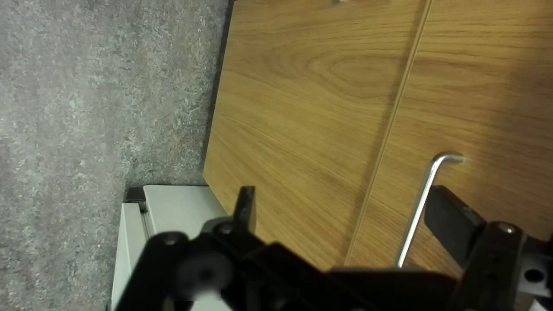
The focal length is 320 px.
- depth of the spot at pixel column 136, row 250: 60.4 centimeters
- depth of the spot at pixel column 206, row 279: 11.5 centimeters
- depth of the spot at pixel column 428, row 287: 8.9 centimeters
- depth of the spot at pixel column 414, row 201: 28.0 centimeters
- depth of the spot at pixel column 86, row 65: 76.0 centimeters
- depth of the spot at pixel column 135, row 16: 77.1 centimeters
